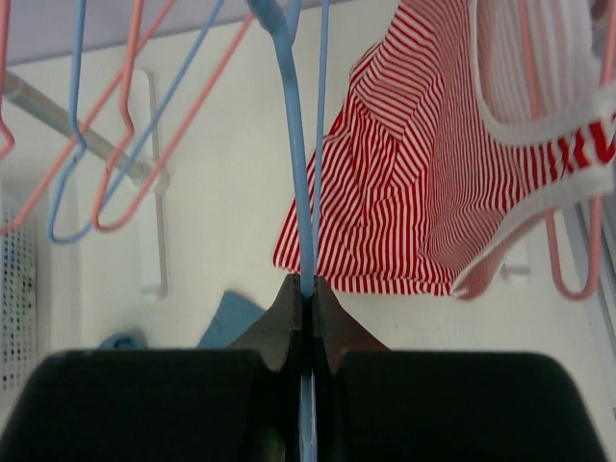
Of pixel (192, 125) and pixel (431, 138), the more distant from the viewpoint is pixel (192, 125).
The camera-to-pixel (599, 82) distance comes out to 16.1 centimeters.
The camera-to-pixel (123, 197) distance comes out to 58.5 centimeters.
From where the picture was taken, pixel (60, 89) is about 64.3 centimeters away.
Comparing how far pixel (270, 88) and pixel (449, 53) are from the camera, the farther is pixel (270, 88).
